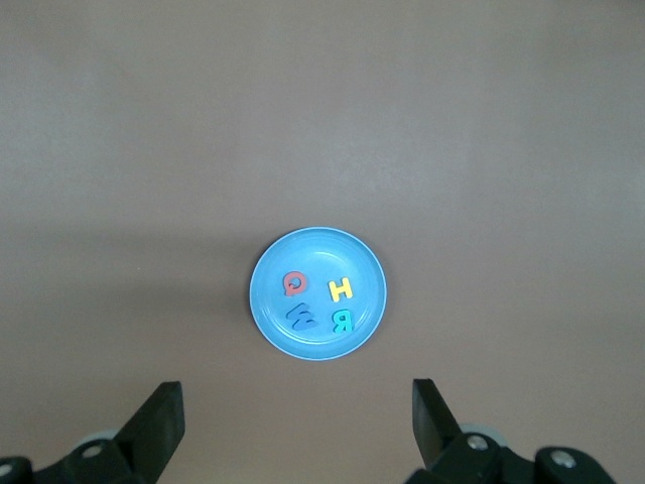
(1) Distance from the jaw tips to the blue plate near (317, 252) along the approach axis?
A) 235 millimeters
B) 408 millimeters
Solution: B) 408 millimeters
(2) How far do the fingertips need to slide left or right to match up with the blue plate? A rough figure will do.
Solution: right by 4 millimeters
